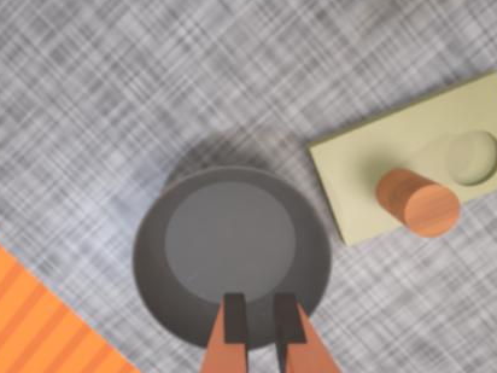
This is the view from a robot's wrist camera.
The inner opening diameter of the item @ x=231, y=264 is 11.1 centimetres.
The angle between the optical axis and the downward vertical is 15°.
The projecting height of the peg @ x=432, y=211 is 4.1 centimetres.
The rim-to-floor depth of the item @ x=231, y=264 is 2.9 centimetres.
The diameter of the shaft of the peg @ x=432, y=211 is 2.8 centimetres.
